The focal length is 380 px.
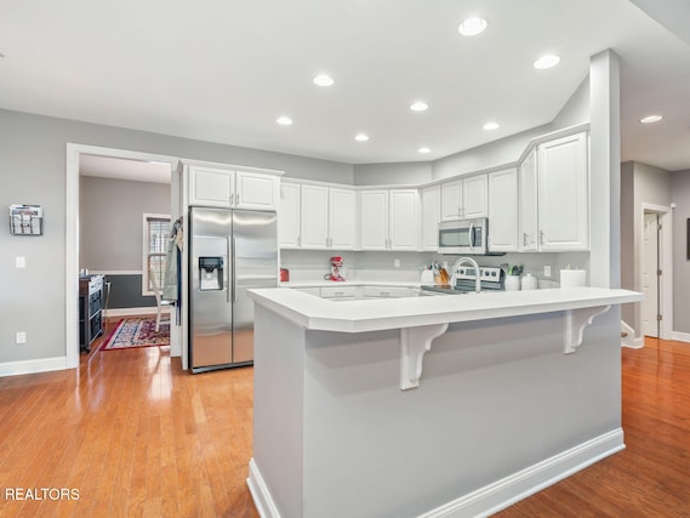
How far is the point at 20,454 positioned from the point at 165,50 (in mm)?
2759

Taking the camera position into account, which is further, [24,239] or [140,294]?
[140,294]

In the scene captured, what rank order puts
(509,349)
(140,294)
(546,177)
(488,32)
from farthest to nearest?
1. (140,294)
2. (546,177)
3. (488,32)
4. (509,349)

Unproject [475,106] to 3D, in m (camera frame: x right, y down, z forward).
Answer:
(1.21, -1.41, 3.42)

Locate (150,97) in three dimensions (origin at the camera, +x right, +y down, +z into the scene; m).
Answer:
(-1.72, -1.43, 3.40)

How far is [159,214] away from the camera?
778 centimetres

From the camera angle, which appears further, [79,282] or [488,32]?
[79,282]

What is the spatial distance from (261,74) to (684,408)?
436 centimetres

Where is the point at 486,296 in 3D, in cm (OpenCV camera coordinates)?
(72, 19, 187)

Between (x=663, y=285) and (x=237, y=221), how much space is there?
20.3ft

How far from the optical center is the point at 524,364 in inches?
76.9

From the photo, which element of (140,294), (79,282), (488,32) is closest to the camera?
(488,32)

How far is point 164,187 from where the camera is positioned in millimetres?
7820

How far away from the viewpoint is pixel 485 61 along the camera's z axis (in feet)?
8.58

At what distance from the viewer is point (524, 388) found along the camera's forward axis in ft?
6.43

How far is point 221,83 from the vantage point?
308cm

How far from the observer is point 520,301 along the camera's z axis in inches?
66.9

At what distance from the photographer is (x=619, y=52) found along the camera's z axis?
2372mm

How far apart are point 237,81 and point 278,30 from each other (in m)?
0.83

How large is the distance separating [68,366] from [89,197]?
4241 mm

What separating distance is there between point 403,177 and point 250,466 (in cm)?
442

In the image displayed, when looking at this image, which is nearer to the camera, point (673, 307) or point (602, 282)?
point (602, 282)

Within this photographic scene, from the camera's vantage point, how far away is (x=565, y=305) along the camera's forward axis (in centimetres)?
177
